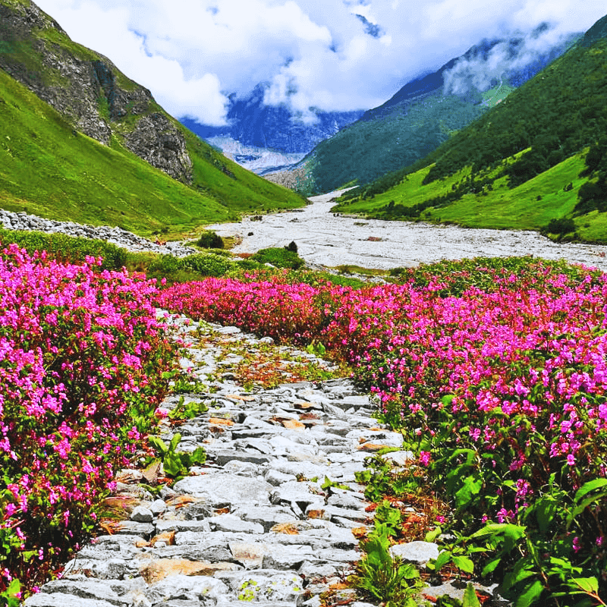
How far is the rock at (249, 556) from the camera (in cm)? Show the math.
Endpoints: (229, 548), (265, 548)
Actual size ≈ 36.9 cm
Apparent size = 265 - 229 = 36 px
Focal length ≈ 470 px
Depth = focal length · actual size / apparent size = 470 · 36.9 / 36 = 481.8 cm
